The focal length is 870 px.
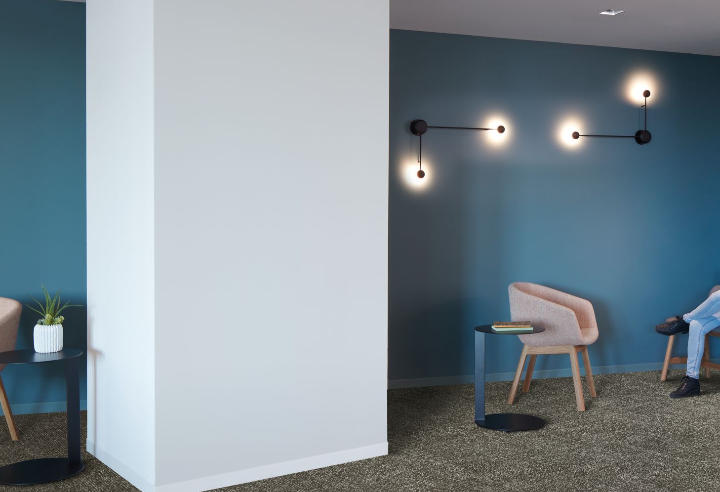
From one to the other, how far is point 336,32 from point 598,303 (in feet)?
12.0

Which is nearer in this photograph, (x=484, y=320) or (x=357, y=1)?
(x=357, y=1)

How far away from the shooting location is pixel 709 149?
729 cm

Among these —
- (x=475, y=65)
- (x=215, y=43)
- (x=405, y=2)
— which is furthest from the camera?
(x=475, y=65)

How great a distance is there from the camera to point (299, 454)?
172 inches

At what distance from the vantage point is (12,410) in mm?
5638

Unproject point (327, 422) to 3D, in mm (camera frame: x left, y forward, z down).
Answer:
(165, 4450, 903)

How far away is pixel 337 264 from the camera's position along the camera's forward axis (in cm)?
446

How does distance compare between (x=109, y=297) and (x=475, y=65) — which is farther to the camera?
(x=475, y=65)

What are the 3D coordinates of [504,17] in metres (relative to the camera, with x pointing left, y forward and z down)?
(-1.01, 6.04, -1.59)

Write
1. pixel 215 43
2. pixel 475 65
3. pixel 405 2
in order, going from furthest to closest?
pixel 475 65 → pixel 405 2 → pixel 215 43

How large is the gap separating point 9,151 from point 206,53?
2241 mm

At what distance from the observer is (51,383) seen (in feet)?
18.7

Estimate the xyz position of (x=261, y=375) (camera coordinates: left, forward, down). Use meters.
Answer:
(0.47, 4.26, 0.63)

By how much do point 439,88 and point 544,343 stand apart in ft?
6.98

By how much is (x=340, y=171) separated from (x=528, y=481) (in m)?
1.81

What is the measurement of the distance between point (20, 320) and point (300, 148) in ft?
7.66

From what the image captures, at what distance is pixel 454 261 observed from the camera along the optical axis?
6.63 metres

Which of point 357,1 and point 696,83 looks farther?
point 696,83

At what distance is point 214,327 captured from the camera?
4127mm

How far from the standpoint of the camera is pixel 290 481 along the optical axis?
13.8 ft

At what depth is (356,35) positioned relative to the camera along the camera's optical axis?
4.49 m

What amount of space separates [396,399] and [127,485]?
233 centimetres
